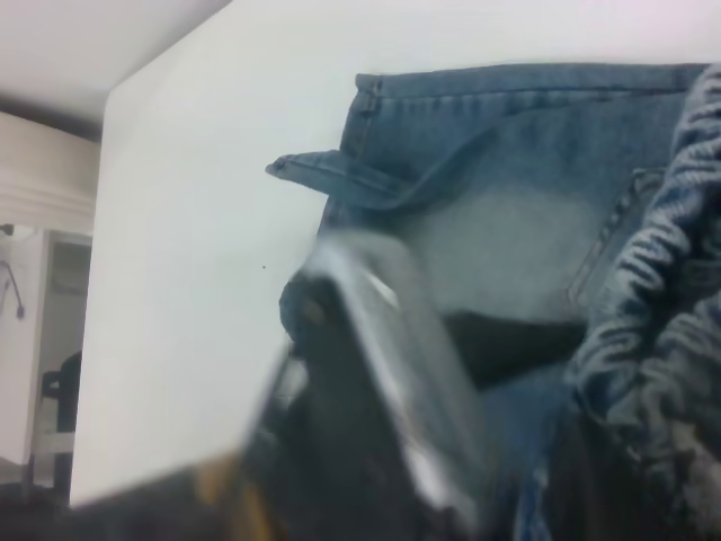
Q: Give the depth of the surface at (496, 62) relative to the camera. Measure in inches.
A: Approximately 15.3 inches
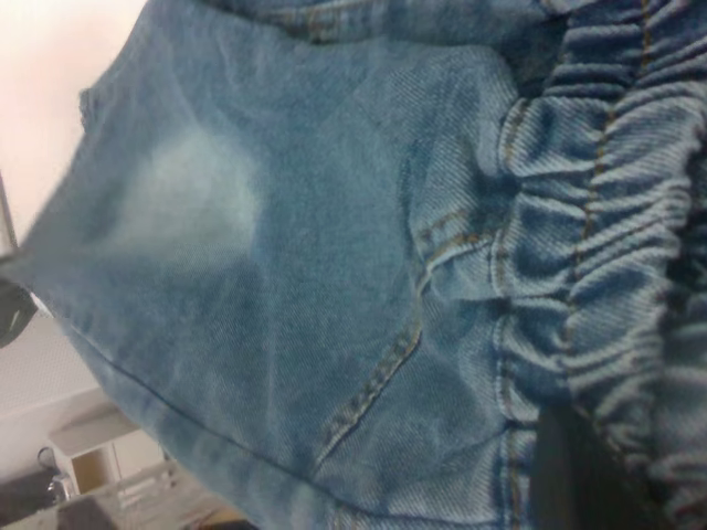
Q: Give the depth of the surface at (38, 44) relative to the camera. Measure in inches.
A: Approximately 23.2 inches
